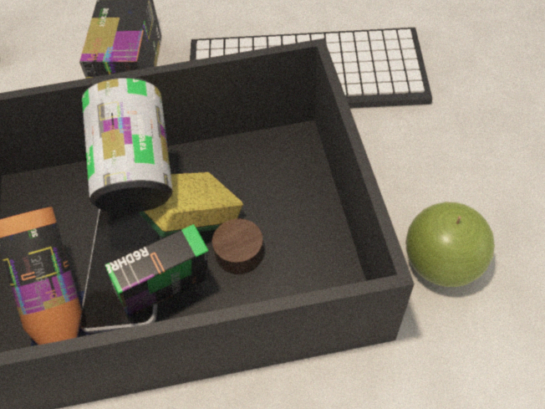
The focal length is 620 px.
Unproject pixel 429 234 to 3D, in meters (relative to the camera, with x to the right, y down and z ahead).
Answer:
(0.147, 0.028, 0.585)

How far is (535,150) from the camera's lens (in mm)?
723

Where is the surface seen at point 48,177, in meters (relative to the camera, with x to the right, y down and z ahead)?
(-0.262, -0.031, 0.724)

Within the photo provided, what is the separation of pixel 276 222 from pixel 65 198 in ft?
0.80

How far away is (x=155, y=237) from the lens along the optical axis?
2.132 feet

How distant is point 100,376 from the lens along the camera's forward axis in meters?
0.53

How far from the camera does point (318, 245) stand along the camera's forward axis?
0.66m

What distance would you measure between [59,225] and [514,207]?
500mm

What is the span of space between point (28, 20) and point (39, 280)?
50.0cm

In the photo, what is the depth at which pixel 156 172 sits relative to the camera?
54.5 centimetres

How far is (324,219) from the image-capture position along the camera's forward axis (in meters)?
0.68

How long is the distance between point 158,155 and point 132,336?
16.3 cm

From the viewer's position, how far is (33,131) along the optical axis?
2.232 feet

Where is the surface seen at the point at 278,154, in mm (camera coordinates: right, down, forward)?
(7, -59, 730)

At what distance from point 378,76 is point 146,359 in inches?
17.83

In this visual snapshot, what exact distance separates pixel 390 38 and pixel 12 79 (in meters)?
0.50

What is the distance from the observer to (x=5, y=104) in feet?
2.10

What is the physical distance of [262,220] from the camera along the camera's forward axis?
680 millimetres
